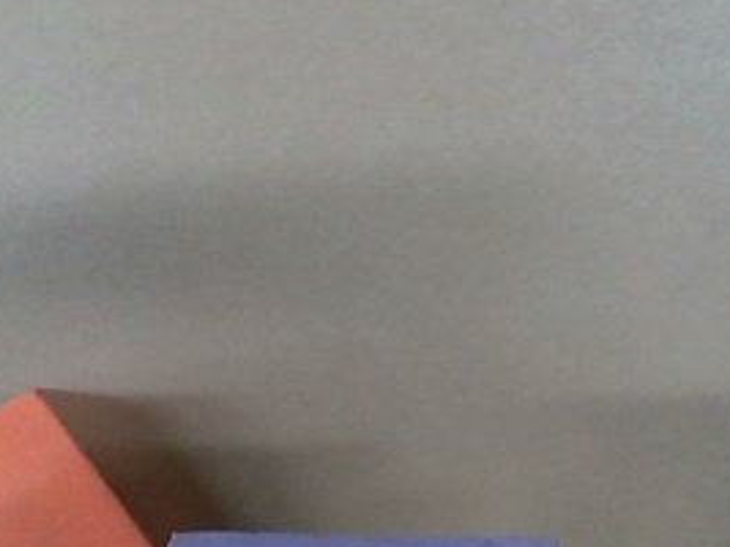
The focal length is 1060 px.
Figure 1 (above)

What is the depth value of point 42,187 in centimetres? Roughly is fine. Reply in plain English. Somewhere near 27 cm.
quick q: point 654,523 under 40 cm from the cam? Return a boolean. true
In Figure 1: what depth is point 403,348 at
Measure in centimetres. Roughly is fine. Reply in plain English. I'd say 27 cm.
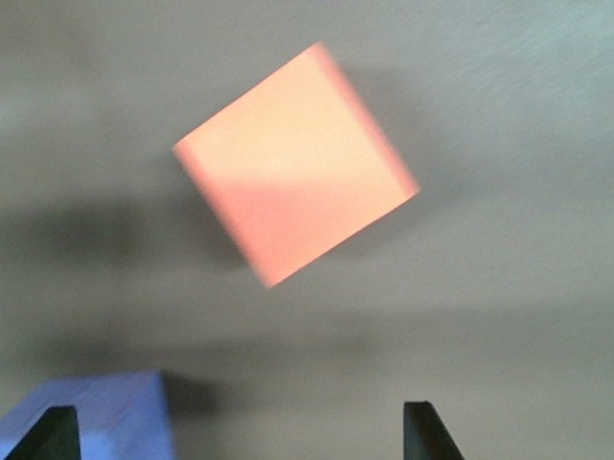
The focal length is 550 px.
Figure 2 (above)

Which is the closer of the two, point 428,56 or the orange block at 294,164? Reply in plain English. The orange block at 294,164 is closer to the camera.
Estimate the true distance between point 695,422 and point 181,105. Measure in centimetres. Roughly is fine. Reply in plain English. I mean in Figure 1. My estimate is 15 cm.
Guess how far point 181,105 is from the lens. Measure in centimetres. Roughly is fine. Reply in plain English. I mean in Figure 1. Estimated at 27 cm.
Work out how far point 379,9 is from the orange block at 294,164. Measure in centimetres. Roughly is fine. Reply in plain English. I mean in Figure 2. I'd say 9 cm.
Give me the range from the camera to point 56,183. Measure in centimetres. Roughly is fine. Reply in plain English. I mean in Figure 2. Roughly 26 cm from the viewpoint.
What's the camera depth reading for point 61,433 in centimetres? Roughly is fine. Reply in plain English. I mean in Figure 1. Around 28 cm.
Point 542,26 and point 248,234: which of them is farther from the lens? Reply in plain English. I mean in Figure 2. Point 542,26 is the more distant one.
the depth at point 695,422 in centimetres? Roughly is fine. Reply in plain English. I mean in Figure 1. That's 26 cm.
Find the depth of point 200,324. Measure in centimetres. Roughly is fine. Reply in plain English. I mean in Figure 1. Close to 27 cm.
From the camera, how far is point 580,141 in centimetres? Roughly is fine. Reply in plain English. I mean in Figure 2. That's 24 cm.
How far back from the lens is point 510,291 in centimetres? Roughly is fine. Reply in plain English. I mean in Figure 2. It's roughly 25 cm from the lens.
